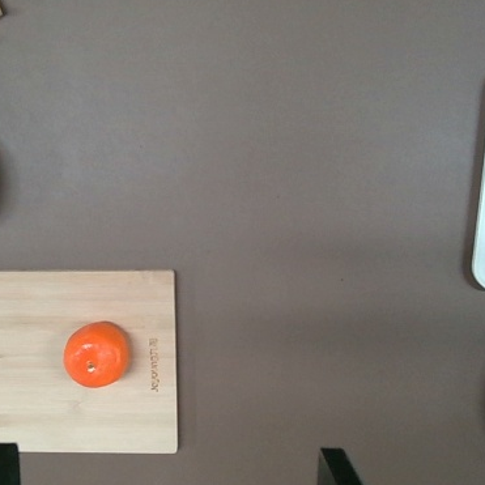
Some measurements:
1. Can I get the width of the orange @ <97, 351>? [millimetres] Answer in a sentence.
From the image, the width of the orange @ <97, 351> is estimated at 74 millimetres.
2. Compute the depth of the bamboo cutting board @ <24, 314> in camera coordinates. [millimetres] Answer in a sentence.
The range from the camera to the bamboo cutting board @ <24, 314> is 626 millimetres.
